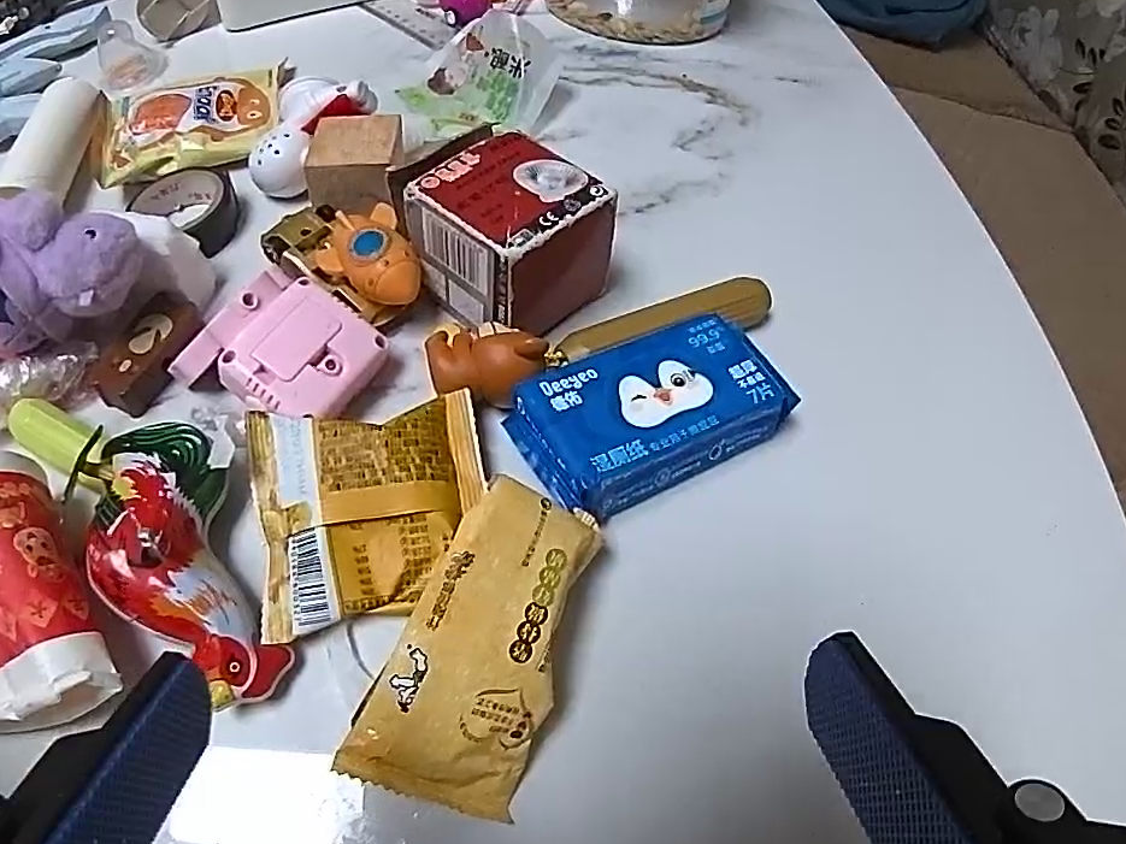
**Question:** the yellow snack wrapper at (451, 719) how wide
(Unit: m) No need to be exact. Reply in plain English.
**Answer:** For the yellow snack wrapper at (451, 719), the width is 0.04 metres.

